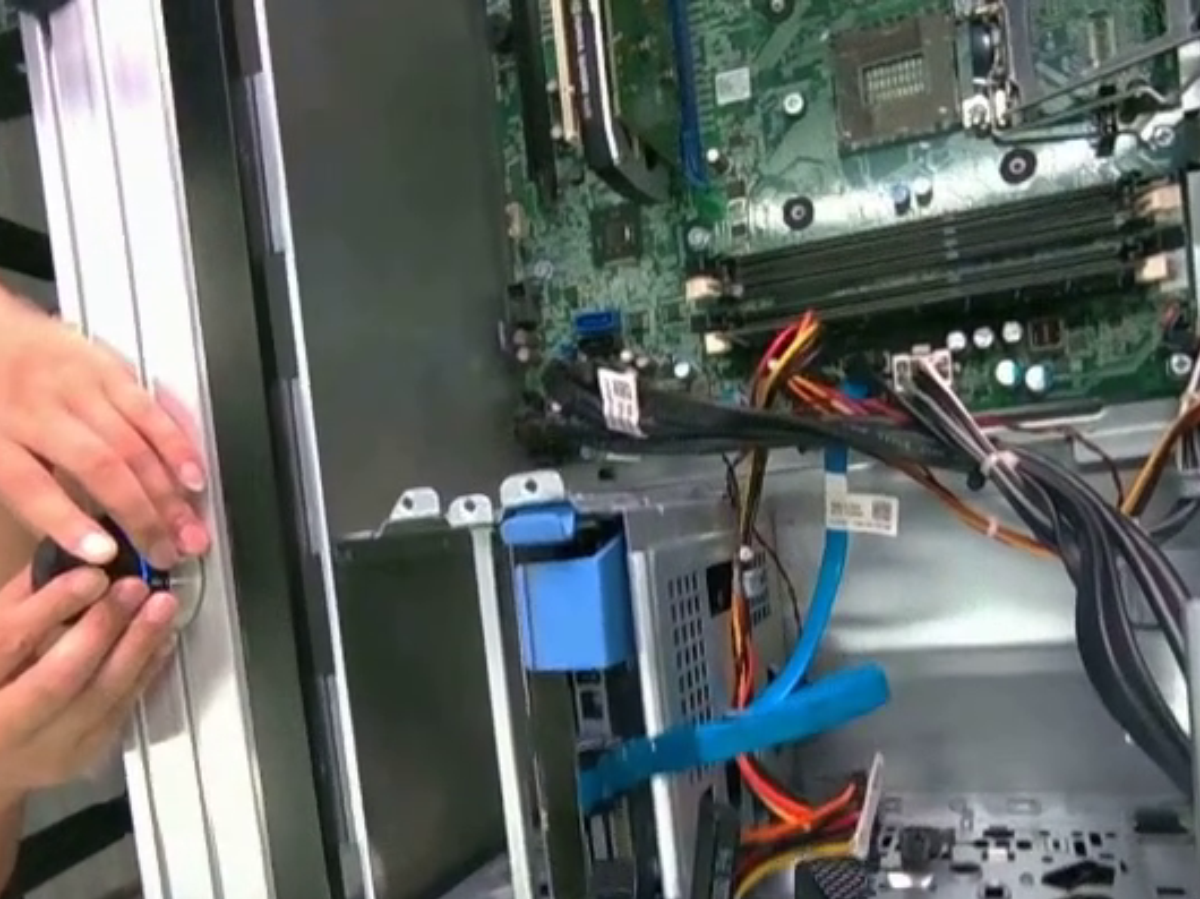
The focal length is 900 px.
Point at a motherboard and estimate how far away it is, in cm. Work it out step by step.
Position in the image: (911, 170)
Edge pixels: (508, 207), (1180, 207)
Size in the image = 1180 - 508 = 672 px
Real size ≈ 24.0 cm
Depth = focal length · real size / size in the image = 900 · 24.0 / 672 = 32.1 cm
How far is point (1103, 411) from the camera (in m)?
0.302
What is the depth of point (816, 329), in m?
0.268
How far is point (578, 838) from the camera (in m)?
0.224
